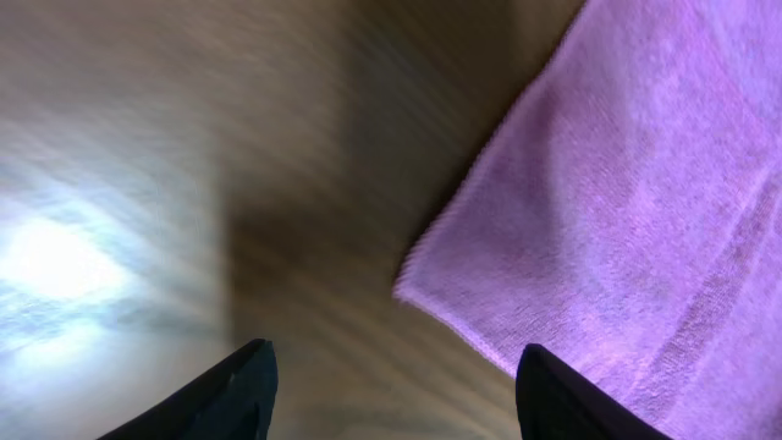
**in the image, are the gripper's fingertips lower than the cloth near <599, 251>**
yes

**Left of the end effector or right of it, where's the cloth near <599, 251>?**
right

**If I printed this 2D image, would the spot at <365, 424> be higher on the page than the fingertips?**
no

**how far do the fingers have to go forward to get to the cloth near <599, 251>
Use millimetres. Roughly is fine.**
76 mm

